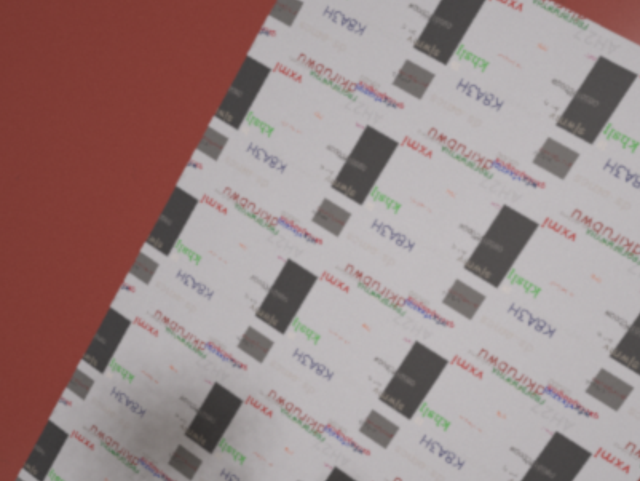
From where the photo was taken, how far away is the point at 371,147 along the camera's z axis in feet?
0.63

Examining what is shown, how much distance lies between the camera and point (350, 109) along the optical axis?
0.20 meters

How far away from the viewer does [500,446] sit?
0.17m

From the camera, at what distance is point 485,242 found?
0.582 feet

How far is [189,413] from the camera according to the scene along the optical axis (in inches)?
7.93

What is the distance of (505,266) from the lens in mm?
175

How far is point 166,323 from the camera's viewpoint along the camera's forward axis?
0.680ft

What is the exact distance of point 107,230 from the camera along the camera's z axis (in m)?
0.22
